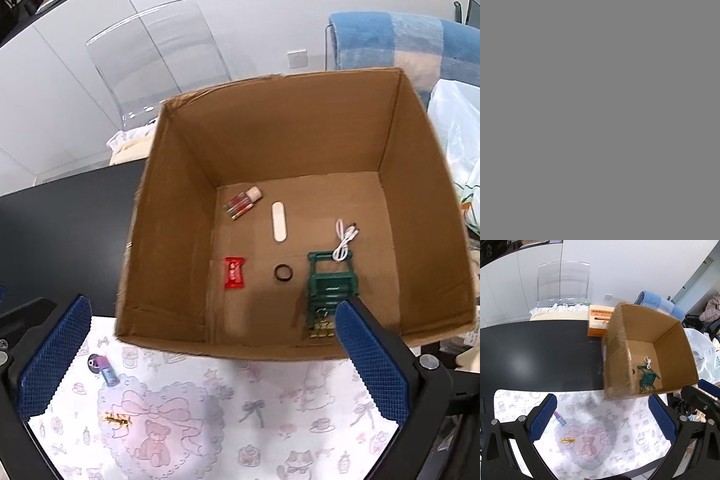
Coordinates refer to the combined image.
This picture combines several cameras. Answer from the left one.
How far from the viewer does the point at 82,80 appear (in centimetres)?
92.8

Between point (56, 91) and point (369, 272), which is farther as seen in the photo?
point (56, 91)

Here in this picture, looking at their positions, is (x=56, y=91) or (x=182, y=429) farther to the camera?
(x=56, y=91)

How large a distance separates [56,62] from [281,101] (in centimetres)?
105.5

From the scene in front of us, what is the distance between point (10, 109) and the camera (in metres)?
0.949

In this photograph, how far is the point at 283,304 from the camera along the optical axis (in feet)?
1.250

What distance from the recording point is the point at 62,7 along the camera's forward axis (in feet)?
1.976

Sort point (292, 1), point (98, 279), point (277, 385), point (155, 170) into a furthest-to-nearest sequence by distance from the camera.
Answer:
point (292, 1) > point (98, 279) > point (277, 385) > point (155, 170)

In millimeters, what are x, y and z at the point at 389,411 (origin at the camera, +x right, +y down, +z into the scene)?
(47, 53, 71)

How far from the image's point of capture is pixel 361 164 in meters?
0.375

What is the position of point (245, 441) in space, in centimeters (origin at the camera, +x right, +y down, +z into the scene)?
(1.5, 27.8, 33.6)

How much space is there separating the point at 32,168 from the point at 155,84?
108.1 centimetres

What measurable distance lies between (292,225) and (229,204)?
0.093 meters

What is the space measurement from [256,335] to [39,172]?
5.610 ft

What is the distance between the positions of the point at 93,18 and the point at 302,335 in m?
1.068

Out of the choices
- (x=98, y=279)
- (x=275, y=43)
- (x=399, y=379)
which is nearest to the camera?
(x=399, y=379)

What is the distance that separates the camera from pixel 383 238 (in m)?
0.367

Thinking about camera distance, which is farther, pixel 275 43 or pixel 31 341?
pixel 275 43

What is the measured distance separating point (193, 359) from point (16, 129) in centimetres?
143.3

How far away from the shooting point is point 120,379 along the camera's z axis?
16.31 inches

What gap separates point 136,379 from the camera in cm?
40.9

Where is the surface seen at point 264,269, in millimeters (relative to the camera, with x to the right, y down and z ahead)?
(34, 40, 403)

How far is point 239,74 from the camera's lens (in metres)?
0.990
